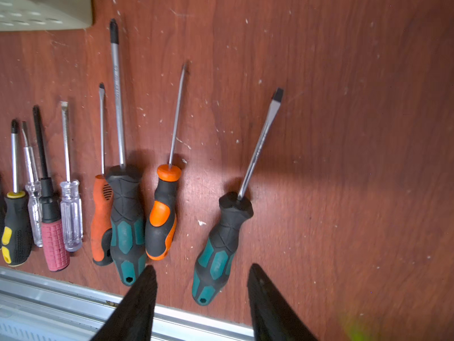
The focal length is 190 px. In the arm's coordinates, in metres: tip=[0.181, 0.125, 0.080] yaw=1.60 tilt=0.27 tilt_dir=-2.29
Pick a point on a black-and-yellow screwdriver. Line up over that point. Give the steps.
Black-and-yellow screwdriver: pixel (17, 239)
Spot straight below the gripper: (221, 219)
Offset right in the image ≈ -0.229 m
Offset up in the image ≈ -0.055 m
Image right, in the arm's axes = (cos(yaw), sin(yaw)) = (cos(1.60), sin(1.60)) = (-0.029, 1.000)
Image up, in the arm's axes = (-sin(yaw), cos(yaw)) = (-1.000, -0.029)
Move = offset right × image right + offset up × image up = -0.229 × (-0.029, 1.000) + (-0.055) × (-1.000, -0.029) = (0.062, -0.227) m
Goal = tip + move = (0.181, 0.125) + (0.062, -0.227) = (0.243, -0.102) m
Length of the move = √(0.062² + (-0.227)²) = 0.235 m
Lined up before moving (within 0.02 m)? 0.235 ≥ 0.02, so no
